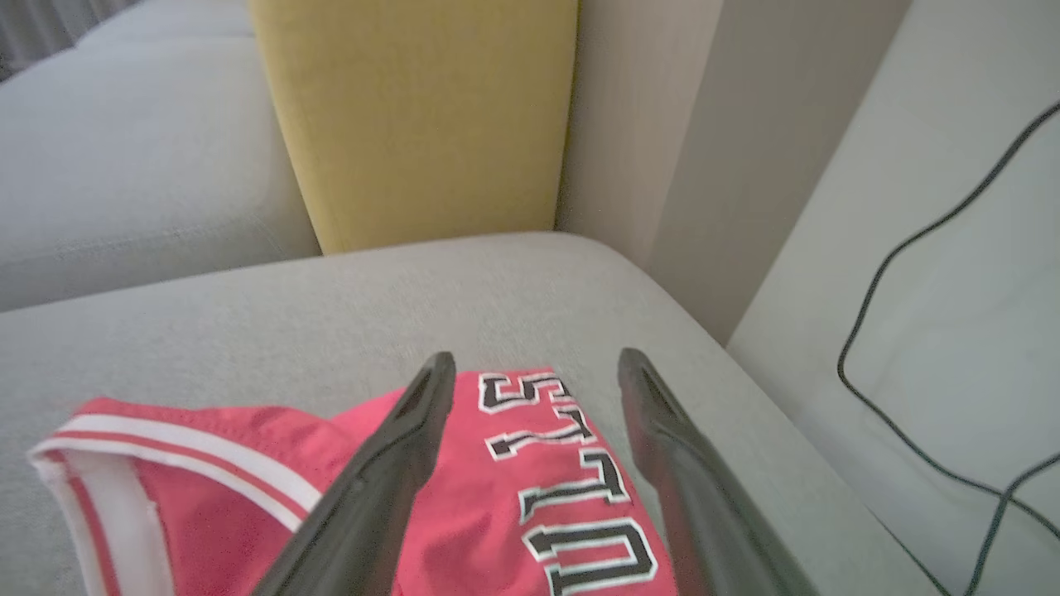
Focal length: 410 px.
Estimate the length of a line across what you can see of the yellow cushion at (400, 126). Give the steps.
True size ≈ 29.8 cm
Opposite edges: (281, 126), (566, 126)
Size in the image = 566 - 281 = 285 px
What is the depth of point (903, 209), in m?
0.420
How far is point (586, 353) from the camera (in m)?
0.287
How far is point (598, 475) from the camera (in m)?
0.183
